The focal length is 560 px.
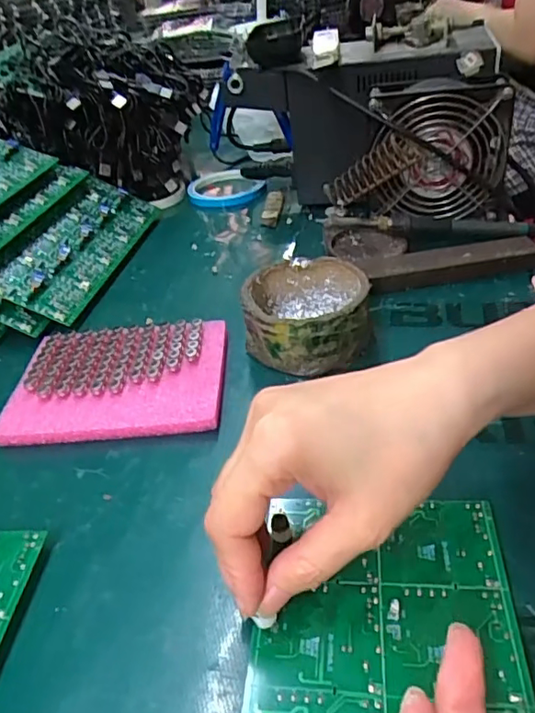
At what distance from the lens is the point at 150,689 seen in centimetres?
23.3

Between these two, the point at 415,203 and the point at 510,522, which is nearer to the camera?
the point at 510,522

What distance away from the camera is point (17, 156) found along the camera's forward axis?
1.777 feet

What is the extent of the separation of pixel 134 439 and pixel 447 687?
22.8 cm

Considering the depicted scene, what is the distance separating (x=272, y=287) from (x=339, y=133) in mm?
245

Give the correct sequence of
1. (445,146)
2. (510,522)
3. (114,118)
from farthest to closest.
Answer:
(114,118), (445,146), (510,522)

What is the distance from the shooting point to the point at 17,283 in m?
0.46

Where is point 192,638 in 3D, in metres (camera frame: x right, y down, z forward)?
(-0.033, 0.125, 0.248)

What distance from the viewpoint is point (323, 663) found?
22.6 cm

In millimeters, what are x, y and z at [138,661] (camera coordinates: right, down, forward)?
(-56, 132, 243)

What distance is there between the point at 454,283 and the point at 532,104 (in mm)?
702

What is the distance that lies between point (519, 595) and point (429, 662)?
5.6 centimetres

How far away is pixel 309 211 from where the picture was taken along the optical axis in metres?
0.59

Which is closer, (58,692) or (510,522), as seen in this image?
(58,692)

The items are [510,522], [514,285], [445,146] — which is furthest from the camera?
[445,146]

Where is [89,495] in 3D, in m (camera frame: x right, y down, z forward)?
(-0.102, 0.080, 0.319)

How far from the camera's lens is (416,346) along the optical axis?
0.41 meters

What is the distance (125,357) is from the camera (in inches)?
15.51

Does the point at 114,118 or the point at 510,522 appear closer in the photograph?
the point at 510,522

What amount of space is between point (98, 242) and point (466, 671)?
47.0cm

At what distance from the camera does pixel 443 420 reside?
0.706 ft

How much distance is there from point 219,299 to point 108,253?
0.435 ft

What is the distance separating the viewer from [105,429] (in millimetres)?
348
